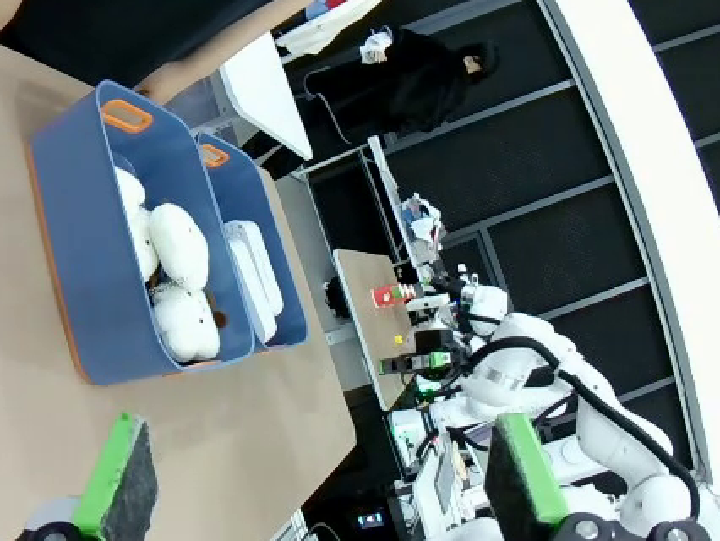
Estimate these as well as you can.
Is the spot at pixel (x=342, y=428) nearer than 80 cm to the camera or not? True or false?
false

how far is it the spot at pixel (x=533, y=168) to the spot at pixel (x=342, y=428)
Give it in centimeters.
410.9

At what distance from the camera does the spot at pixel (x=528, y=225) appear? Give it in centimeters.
496.9

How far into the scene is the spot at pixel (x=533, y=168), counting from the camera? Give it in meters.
4.833

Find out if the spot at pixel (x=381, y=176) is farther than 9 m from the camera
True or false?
false

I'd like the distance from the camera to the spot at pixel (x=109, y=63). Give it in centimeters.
67.1

